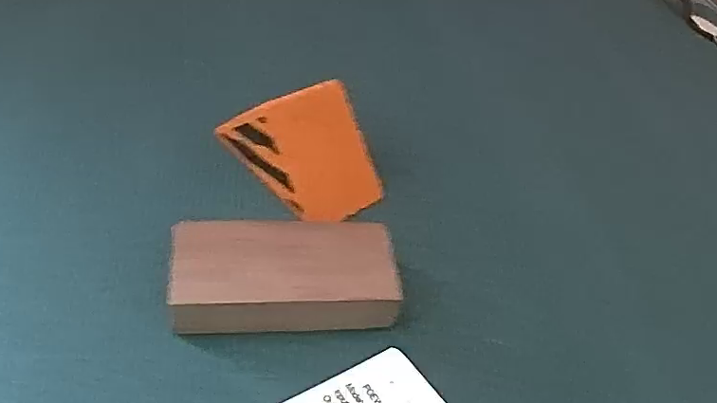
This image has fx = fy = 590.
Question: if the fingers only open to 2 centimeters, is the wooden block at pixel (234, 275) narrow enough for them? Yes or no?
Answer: No.

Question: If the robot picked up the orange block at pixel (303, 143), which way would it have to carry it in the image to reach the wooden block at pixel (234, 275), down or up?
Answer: Down.

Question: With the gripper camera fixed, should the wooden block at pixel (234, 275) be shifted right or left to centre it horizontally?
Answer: Right.

